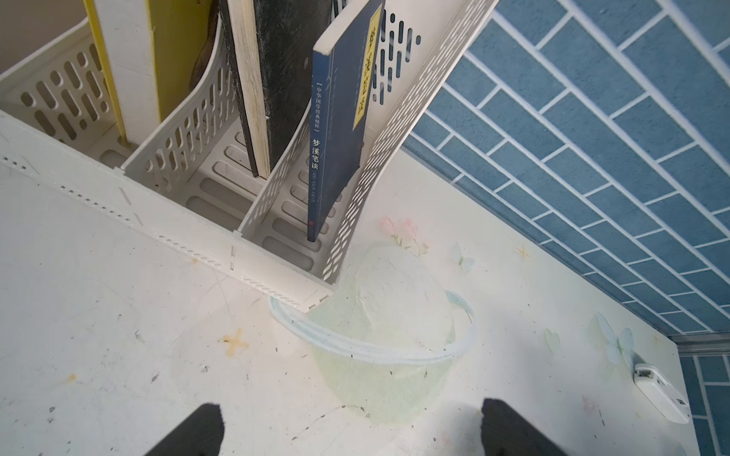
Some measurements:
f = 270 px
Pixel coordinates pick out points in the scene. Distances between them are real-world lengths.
Prompt: Compute the norm of the vector from the point at [143, 297] to the point at [113, 338].
Response: 3.4 cm.

Prompt: Find a cream slotted file organizer and give the pixel.
Response: [206, 142]

Prompt: The can seen at [533, 54] and the point at [660, 35]: distance?
Response: Can not found.

